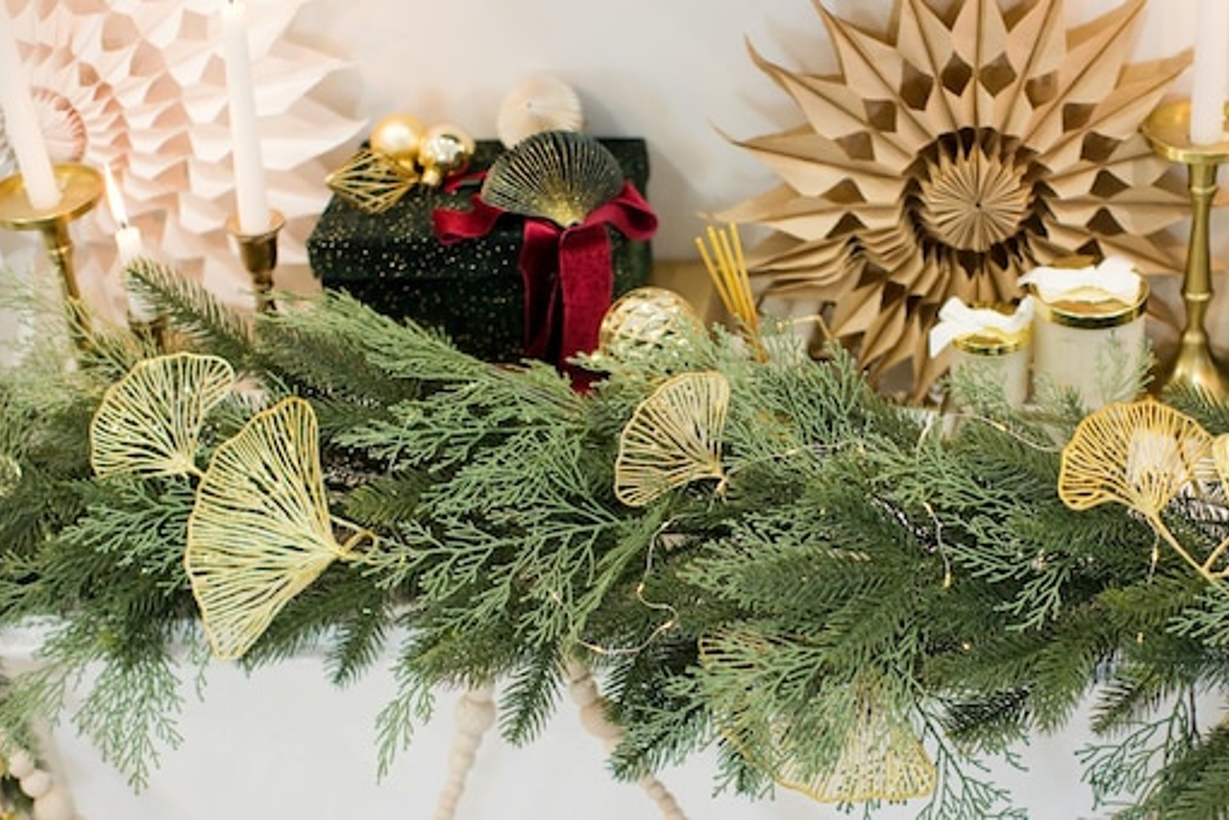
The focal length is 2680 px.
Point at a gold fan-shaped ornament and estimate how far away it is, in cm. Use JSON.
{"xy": [260, 527], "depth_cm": 141.0}
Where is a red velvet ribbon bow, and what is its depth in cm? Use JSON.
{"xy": [561, 268], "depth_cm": 159.9}
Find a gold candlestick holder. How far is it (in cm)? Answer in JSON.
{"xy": [1198, 253], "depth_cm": 159.0}
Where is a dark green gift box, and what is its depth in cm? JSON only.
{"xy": [458, 268], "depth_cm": 161.3}
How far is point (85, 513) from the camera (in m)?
1.49
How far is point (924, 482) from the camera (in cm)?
139.3
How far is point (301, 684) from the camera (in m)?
1.68
